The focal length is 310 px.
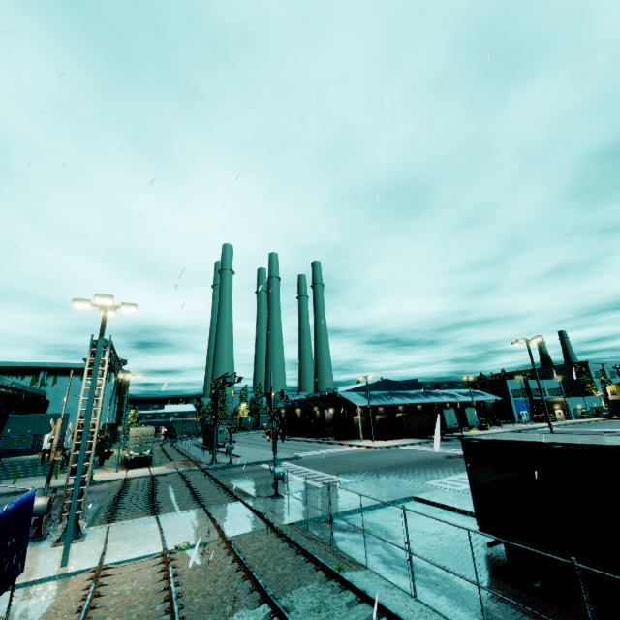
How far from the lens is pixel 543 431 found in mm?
51844

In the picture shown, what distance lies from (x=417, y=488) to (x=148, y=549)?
14.5 m

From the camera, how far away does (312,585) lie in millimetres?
8828

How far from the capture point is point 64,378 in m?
56.0

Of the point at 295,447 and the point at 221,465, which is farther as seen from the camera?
the point at 295,447

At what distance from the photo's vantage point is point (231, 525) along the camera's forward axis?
14180 millimetres

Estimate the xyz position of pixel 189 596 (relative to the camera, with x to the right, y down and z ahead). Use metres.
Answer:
(-3.37, 8.00, 8.66)

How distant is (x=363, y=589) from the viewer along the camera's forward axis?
807cm

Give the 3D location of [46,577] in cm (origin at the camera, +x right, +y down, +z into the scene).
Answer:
(-871, 884, 1023)

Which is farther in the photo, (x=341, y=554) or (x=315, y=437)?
(x=315, y=437)

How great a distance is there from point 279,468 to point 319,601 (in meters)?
11.0

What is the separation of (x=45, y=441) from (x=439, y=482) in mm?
47594

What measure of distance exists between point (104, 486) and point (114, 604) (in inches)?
882

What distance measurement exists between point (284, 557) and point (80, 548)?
8.57 metres

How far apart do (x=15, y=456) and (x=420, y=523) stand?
49.0 m

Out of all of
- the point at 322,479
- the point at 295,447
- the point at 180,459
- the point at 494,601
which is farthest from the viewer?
the point at 295,447

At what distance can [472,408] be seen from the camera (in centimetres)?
4878

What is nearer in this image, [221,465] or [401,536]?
[401,536]

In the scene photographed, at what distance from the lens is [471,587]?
916 centimetres

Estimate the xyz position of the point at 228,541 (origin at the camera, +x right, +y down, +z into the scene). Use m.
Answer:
(-3.15, 8.90, 11.95)

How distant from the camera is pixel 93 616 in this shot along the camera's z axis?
7.99 m

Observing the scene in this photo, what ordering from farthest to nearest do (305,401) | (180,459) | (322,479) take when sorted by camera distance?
(305,401)
(180,459)
(322,479)

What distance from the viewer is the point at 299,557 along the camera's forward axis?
34.8 feet
